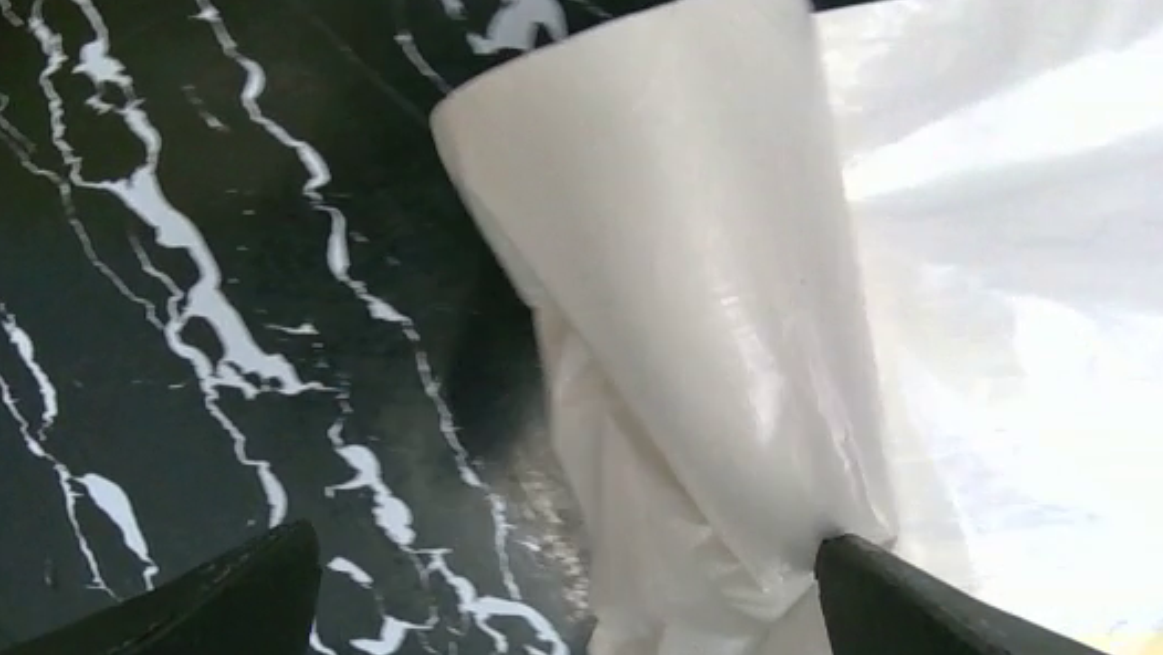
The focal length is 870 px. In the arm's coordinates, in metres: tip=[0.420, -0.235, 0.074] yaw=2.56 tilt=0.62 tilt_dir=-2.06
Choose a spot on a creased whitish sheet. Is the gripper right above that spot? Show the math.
Creased whitish sheet: at (1053, 142)
Spot straight below the gripper: (581, 502)
Gap right in the image ≈ 0.097 m
Gap up in the image ≈ 0.072 m
Image right, in the arm's axes = (cos(yaw), sin(yaw)) = (cos(2.56), sin(2.56)) = (-0.836, 0.549)
Image up, in the arm's axes = (-sin(yaw), cos(yaw)) = (-0.549, -0.836)
Move = gap right * image right + gap up * image up = 0.097 * (-0.836, 0.549) + 0.072 * (-0.549, -0.836) = (-0.121, -0.007) m
New position = tip + move = (0.420, -0.235) + (-0.121, -0.007) = (0.299, -0.242) m
Distance to move = sqrt((-0.121)^2 + (-0.007)^2) = 0.121 m
Lined up (within 0.02 m)? 0.121 >= 0.02, so no
